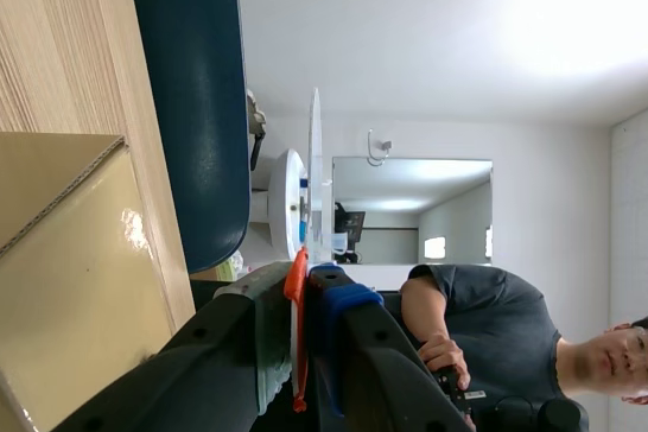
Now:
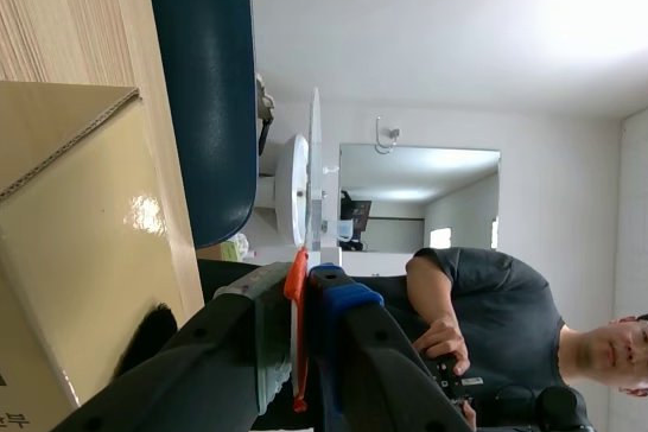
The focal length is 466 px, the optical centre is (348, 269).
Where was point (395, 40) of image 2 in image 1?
[385, 54]
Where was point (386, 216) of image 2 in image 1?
[380, 226]
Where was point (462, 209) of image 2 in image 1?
[455, 218]
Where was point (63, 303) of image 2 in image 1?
[45, 375]
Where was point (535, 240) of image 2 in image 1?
[530, 248]
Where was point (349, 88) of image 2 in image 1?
[340, 101]
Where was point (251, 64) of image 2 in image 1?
[241, 87]
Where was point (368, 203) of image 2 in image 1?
[362, 214]
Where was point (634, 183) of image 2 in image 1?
[625, 189]
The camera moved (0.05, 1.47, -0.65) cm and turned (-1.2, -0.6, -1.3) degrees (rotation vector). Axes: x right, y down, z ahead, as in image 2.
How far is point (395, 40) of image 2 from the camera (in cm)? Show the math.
In image 1: (385, 54)
Lens distortion: small
Without the rotation = (385, 54) rotated by (1.2, 0.6, 1.3) degrees = (395, 43)
Disparity in y = 43 − 40 = 3 px, too small to triangulate
Depth by eye ≈ 195.6 cm
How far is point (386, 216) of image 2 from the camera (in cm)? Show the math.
In image 1: (380, 226)
Lens distortion: small
Without the rotation = (380, 226) rotated by (1.2, 0.6, 1.3) degrees = (386, 217)
Disparity in y = 217 − 216 = 1 px, too small to triangulate
Depth by eye ≈ 319.4 cm
